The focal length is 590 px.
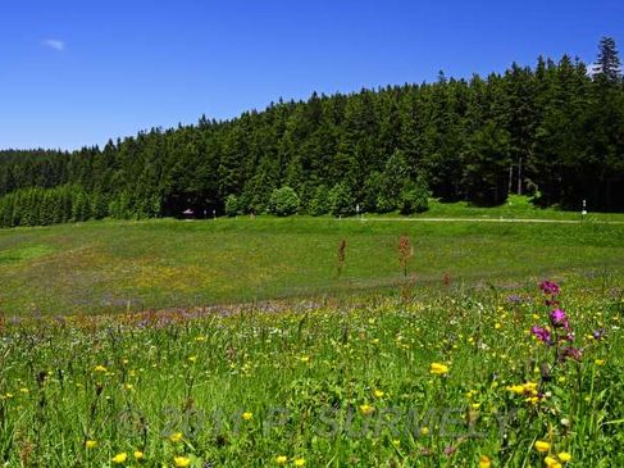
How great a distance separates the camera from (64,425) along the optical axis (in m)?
4.79

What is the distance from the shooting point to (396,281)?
33741 mm

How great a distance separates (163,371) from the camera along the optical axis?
741 cm

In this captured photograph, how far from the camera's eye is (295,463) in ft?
11.5

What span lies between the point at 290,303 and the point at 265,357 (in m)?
13.2

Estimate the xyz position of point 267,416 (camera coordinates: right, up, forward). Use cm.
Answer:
(-36, -145, 473)

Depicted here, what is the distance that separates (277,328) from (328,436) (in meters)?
6.66

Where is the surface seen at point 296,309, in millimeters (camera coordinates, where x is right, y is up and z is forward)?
(-429, -2113, 16582)

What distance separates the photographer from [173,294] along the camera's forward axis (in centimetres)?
3805

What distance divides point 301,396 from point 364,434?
105 centimetres

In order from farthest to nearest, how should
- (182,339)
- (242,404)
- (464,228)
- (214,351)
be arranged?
(464,228) → (182,339) → (214,351) → (242,404)

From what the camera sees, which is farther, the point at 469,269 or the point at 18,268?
the point at 18,268

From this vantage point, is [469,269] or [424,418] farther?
[469,269]

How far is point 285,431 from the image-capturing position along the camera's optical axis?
14.3 ft

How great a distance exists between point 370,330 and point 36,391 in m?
5.19

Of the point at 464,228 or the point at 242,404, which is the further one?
the point at 464,228

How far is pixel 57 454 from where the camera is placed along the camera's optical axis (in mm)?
4136

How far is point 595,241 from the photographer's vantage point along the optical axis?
161 ft

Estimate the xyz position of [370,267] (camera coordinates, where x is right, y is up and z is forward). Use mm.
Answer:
(4453, -2521, 44807)

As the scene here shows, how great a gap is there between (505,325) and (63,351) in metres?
7.00

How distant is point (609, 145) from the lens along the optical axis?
73932 mm

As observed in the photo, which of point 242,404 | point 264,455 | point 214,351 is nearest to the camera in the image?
point 264,455

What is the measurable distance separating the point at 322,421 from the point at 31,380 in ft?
16.5
